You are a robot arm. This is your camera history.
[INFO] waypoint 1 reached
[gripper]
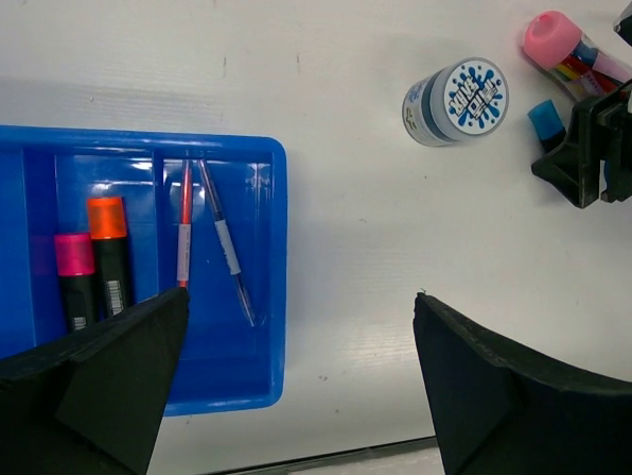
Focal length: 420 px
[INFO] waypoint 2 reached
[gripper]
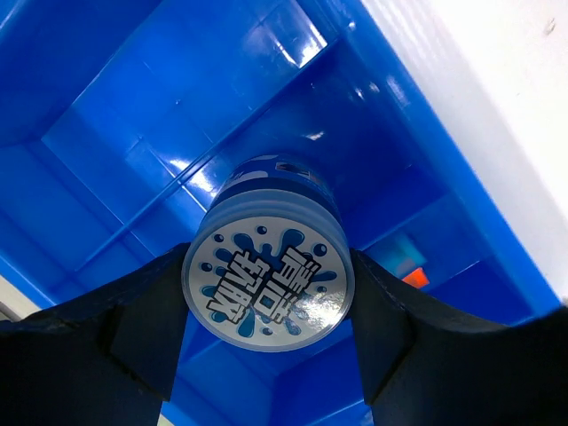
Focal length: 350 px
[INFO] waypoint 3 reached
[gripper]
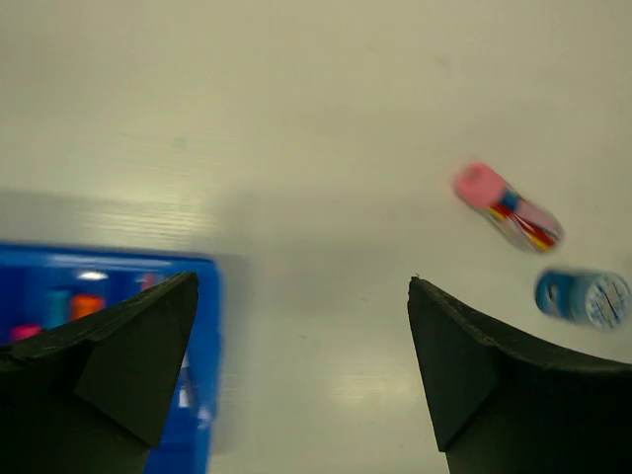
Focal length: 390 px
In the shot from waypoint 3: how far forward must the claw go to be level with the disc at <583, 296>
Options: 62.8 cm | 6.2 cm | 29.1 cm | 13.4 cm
13.4 cm
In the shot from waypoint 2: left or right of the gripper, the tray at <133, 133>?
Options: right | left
left
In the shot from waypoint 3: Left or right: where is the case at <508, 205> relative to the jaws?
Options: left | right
right
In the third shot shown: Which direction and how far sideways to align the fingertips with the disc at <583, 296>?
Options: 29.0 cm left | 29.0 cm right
29.0 cm right
